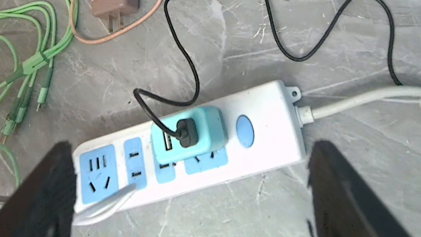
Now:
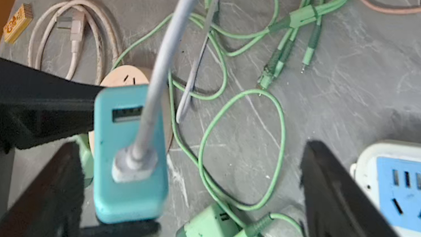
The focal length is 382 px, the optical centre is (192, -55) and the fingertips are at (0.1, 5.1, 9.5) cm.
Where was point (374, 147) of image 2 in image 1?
[78, 148]
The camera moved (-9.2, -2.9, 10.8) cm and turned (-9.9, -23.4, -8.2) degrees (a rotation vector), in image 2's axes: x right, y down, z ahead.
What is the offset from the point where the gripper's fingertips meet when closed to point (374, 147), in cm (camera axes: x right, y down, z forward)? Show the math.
Same point in image 1: (78, 148)
Lens distortion: small
Corrected for the turn = (78, 148) rotated by (9.9, 23.4, 8.2) degrees = (219, 57)
Parallax in x = 219 - 374 = -155 px
Pixels from centre = 219 - 192 = 27 px
Depth = (focal length · move right - pixels from centre · move ahead) / parallax = (382 · (-9.2) - 27 · 10.8) / (-155) = (-3514.4 - 291.6) / (-155) = -3806 / (-155) = 24.6 cm
Right of the camera ≈ 11.7 cm
Down from the camera ≈ 12.1 cm
From the fingertips = (right, down, depth) - fingertips = (11.7, 12.1, 24.6) - (0.1, 5.1, 9.5) = (11.6, 7.0, 15.1) cm
Between the fingers? no
